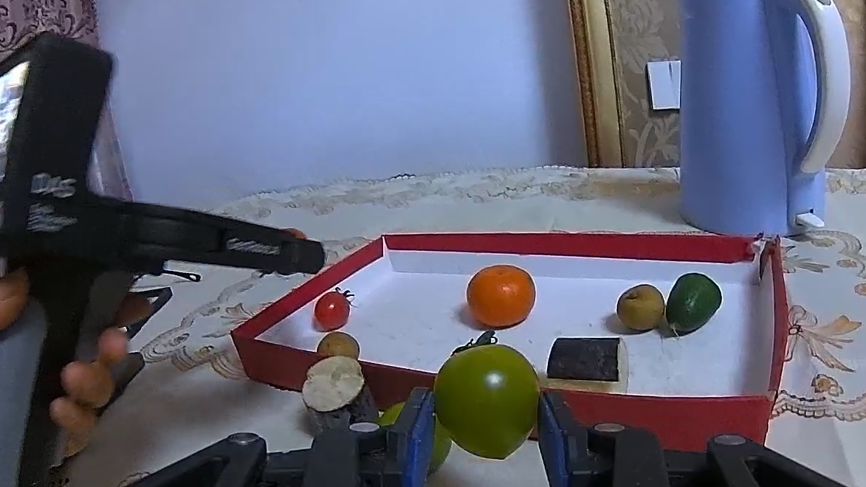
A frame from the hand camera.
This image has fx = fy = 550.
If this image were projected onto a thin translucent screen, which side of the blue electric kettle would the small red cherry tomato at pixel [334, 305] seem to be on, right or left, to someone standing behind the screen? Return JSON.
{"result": "right"}
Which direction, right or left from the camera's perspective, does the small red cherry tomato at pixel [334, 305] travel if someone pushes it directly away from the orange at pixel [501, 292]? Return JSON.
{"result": "left"}
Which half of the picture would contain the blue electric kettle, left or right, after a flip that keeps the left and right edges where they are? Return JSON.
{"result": "right"}
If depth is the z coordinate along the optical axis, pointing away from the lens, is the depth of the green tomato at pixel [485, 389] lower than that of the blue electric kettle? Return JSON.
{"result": "yes"}
